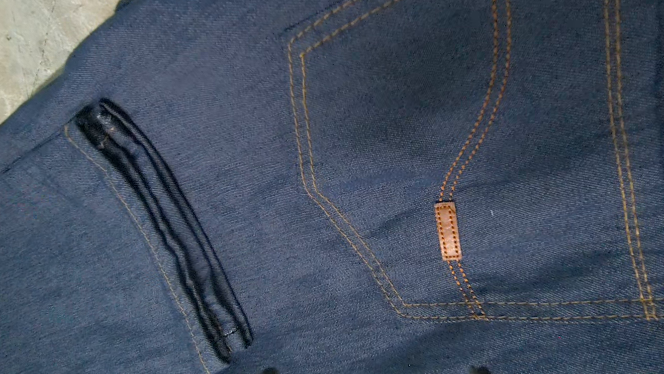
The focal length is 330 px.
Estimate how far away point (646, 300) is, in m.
0.140
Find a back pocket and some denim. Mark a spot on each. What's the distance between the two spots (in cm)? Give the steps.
Back pocket: at (474, 77), depth ≈ 13.7 cm
Denim: at (570, 67), depth ≈ 12.6 cm
Offset across the image ≈ 3.3 cm
Depth offset = 13.7 - 12.6 = 1.1 cm
Distance = √(offset across the image² + depth offset²) = √(3.3² + 1.1²) = 3.5 cm
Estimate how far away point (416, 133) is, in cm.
15.0
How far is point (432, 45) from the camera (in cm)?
13.6
